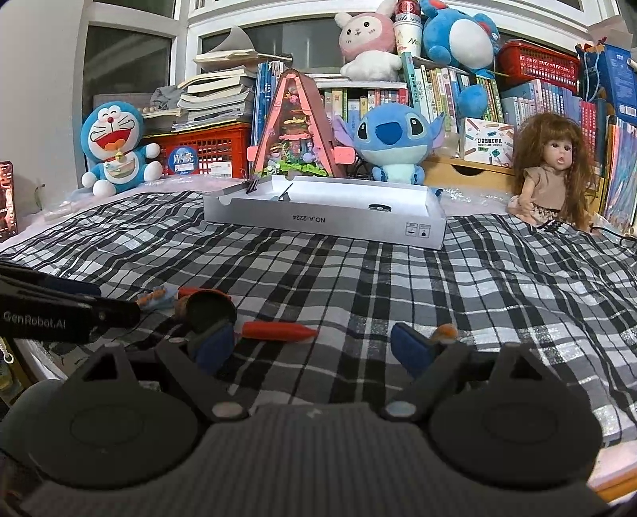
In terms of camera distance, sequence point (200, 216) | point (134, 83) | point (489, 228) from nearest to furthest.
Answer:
1. point (489, 228)
2. point (200, 216)
3. point (134, 83)

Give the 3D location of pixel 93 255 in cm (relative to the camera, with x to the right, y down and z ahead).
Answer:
(-24.0, 0.2, 25.7)

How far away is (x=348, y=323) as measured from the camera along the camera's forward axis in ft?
0.627

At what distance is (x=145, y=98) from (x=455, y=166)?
2.979ft

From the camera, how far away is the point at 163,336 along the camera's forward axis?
0.170m

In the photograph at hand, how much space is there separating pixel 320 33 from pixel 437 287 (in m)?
0.933

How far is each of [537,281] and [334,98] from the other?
22.51 inches

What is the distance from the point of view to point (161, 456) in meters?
0.038

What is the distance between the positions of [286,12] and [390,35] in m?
0.361

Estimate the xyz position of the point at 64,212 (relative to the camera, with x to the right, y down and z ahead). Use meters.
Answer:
(-0.496, -0.082, 0.426)

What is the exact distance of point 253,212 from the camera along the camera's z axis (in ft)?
1.155

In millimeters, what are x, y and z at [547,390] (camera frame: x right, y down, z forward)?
(57, 34, 50)

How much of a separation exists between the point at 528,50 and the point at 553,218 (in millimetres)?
411

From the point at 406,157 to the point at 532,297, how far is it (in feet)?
1.177

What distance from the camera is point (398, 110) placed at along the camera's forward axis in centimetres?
47.2

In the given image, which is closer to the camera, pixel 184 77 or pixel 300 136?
pixel 300 136

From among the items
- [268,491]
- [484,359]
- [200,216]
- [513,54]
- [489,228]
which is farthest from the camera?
[513,54]

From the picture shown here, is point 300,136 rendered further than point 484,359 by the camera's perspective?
Yes

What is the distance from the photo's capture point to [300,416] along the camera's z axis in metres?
0.054

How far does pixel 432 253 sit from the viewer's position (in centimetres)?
30.0

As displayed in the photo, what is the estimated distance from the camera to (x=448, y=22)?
47.7cm

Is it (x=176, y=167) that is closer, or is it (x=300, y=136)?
(x=300, y=136)

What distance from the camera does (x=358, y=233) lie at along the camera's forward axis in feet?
1.064
